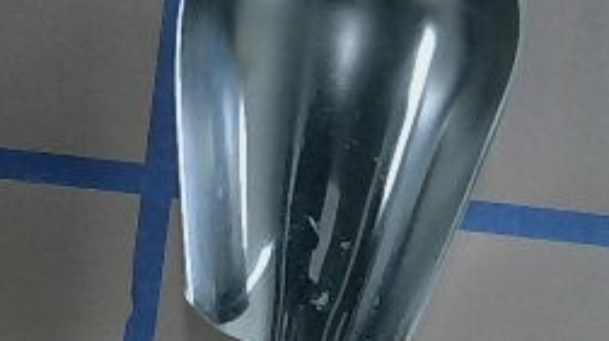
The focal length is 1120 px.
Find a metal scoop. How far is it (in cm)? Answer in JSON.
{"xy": [341, 134], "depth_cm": 32.5}
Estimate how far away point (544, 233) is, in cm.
35.5
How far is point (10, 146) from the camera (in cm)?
36.4
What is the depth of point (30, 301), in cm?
36.5
